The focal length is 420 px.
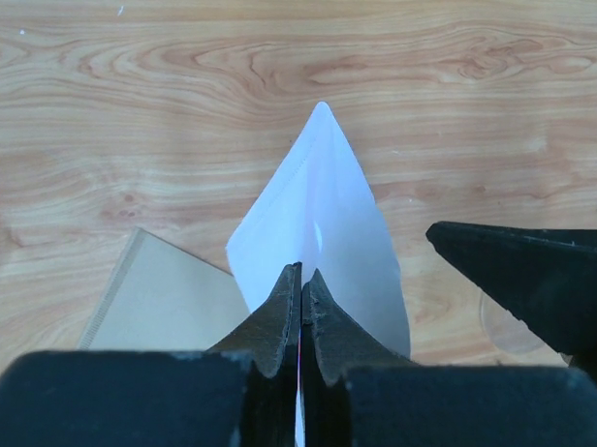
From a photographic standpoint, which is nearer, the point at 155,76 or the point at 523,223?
the point at 155,76

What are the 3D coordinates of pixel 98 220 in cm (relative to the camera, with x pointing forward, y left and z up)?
(29.3, 13.9, 0.2)

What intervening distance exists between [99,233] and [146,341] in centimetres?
8.4

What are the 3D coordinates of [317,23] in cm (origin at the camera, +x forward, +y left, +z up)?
(31.4, -1.4, 15.1)

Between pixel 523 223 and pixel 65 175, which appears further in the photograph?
pixel 523 223

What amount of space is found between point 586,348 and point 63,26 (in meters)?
0.35

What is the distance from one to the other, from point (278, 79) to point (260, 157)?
59 mm

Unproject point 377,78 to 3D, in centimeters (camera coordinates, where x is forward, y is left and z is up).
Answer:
(32.5, -6.2, 11.3)

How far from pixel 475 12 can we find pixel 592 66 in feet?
0.40

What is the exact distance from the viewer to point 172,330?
1.001 feet

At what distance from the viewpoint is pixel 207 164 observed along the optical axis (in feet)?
1.00

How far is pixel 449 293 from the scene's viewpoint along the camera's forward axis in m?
0.35

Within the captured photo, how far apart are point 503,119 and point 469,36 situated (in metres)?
0.07

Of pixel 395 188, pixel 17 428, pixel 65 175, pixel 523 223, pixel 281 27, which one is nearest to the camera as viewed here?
pixel 17 428

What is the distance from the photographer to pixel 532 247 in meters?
0.15

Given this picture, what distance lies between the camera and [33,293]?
28.8 centimetres

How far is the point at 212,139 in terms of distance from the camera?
11.99 inches

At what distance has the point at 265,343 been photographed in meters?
0.08

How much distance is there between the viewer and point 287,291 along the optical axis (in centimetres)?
11.3

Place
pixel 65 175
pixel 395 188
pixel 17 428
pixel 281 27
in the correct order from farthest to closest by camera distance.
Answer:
1. pixel 395 188
2. pixel 281 27
3. pixel 65 175
4. pixel 17 428

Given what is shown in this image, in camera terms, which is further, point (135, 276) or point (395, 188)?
point (395, 188)

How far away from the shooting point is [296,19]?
0.31 metres

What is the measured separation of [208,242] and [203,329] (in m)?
0.06
